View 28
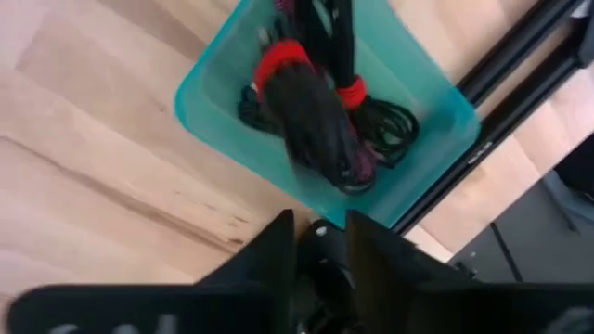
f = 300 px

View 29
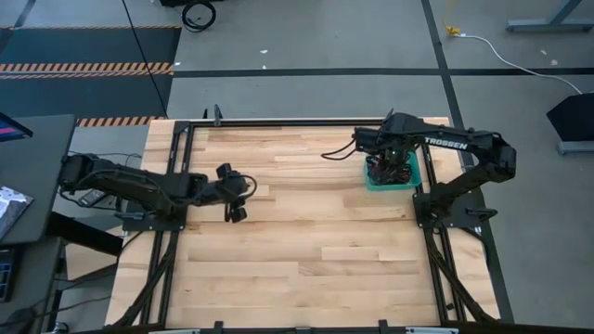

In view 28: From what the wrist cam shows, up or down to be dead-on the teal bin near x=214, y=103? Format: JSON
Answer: {"estimate": "up"}
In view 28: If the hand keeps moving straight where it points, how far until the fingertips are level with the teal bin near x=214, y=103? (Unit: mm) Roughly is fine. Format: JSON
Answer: {"estimate_mm": 139}
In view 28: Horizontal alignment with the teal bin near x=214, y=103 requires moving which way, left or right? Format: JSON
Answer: {"estimate": "left"}
